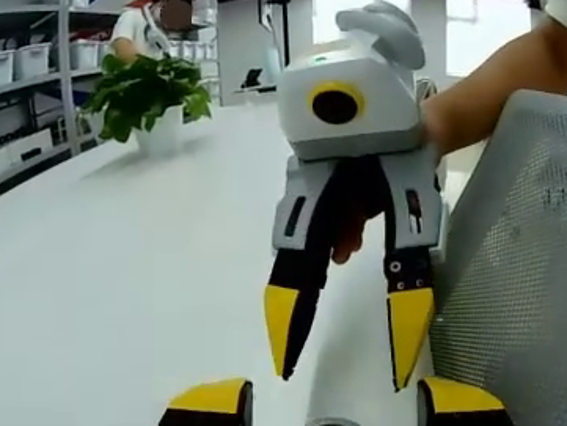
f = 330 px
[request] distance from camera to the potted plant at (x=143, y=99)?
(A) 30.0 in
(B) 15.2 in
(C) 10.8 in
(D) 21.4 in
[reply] A
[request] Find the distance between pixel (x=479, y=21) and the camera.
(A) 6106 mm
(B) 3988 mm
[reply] B
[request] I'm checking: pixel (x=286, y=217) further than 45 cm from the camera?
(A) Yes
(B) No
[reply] B
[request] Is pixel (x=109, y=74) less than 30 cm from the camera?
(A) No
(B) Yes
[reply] A
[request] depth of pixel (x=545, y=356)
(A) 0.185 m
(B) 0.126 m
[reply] B
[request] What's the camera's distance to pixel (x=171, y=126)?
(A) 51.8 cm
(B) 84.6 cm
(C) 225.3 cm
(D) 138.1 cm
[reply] B
